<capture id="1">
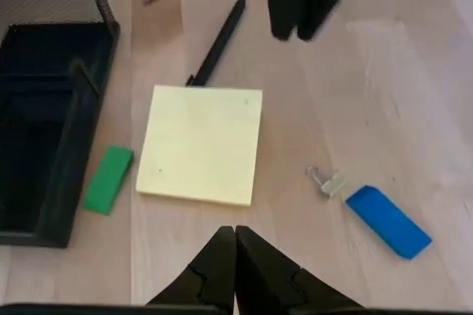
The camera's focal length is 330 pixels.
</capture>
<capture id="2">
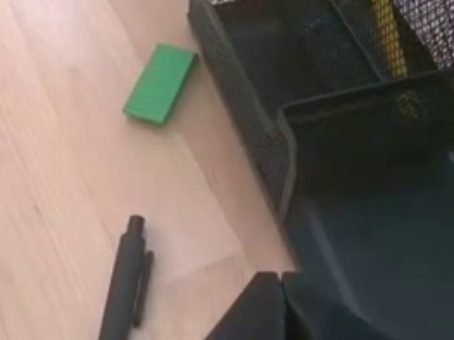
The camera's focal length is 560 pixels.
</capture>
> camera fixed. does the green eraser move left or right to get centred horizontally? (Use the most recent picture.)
right
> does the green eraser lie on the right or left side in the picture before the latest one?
left
